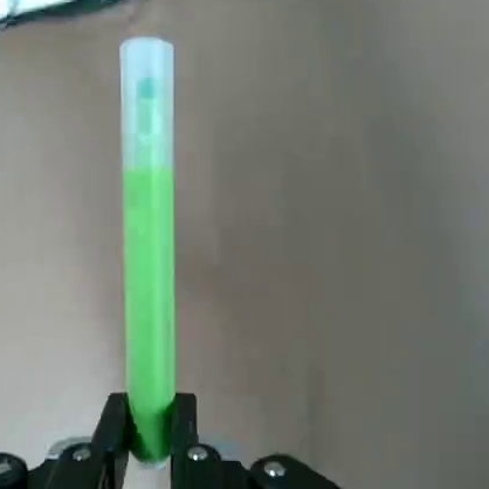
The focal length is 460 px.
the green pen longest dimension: 13cm
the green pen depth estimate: 14cm
